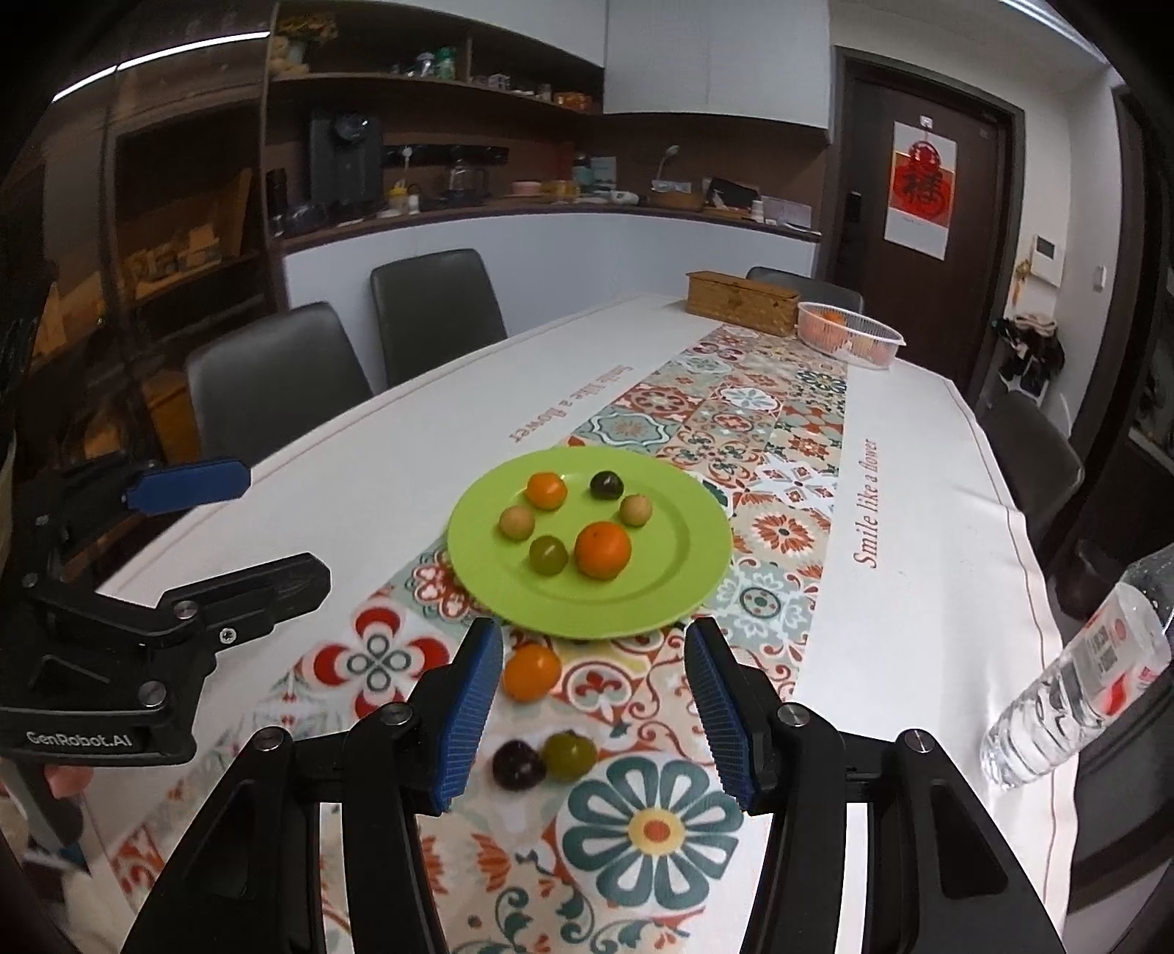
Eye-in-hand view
object width the bigger orange at [601, 548] ... 3.9 centimetres
the green fruit at [569, 753]–the bigger orange at [601, 548] distance ... 14.2 centimetres
more remote of the green plate at [682, 548] and the green fruit at [569, 753] ... The green plate
the bigger orange at [601, 548] camera distance ... 30.8 centimetres
